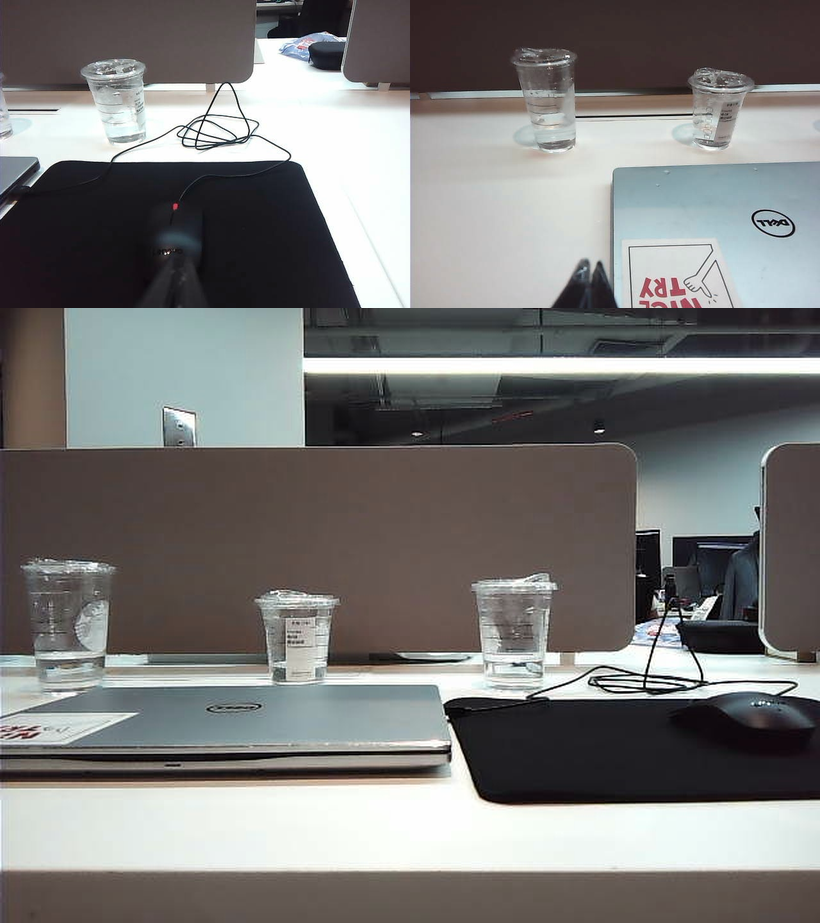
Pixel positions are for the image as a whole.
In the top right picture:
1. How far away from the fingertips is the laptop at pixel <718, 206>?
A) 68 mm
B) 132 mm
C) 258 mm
C
